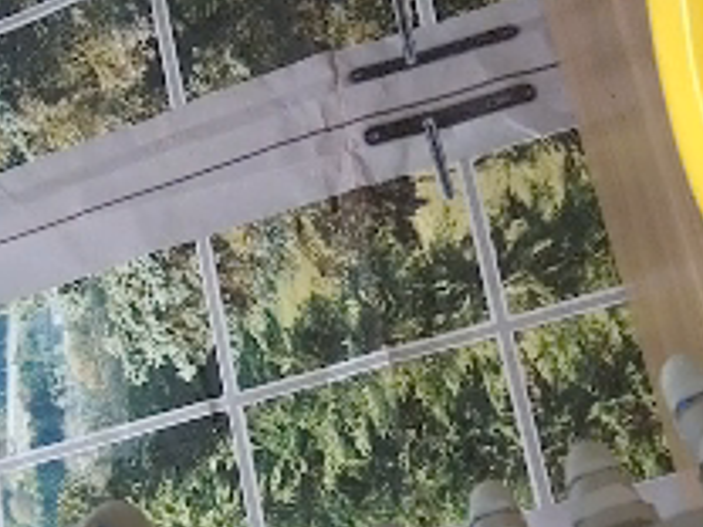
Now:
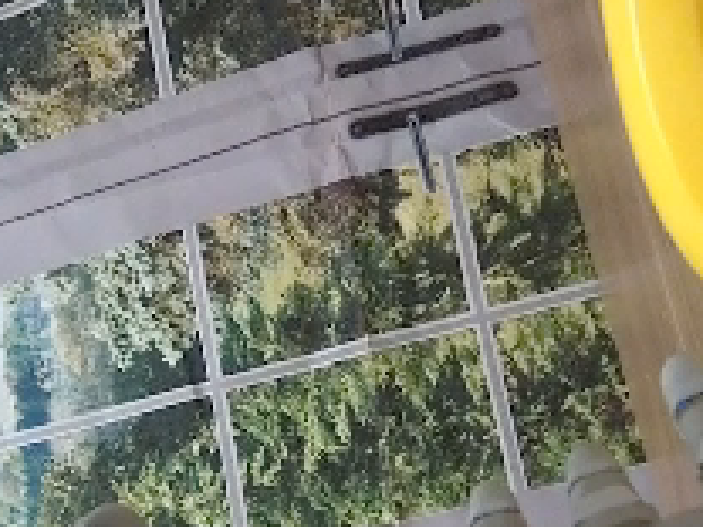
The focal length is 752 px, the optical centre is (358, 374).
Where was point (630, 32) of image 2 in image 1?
[683, 43]
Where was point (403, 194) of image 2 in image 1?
[420, 201]
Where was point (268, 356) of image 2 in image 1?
[285, 369]
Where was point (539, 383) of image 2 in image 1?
[562, 393]
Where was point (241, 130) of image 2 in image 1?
[254, 139]
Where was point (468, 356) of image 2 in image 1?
[489, 366]
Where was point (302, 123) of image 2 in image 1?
[316, 130]
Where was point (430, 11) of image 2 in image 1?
[445, 13]
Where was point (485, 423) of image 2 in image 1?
[508, 435]
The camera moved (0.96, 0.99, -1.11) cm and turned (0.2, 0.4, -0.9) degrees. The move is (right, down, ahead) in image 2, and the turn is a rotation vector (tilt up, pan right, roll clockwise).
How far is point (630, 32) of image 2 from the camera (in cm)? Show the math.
Match in image 1: (683, 43)
Lens distortion: small, but non-square pixels can throw off triangulation
Estimated depth ≈ 21.1 cm
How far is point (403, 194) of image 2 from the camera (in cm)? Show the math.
Match in image 1: (420, 201)
Lens distortion: small, but non-square pixels can throw off triangulation
Estimated depth ≈ 55.1 cm
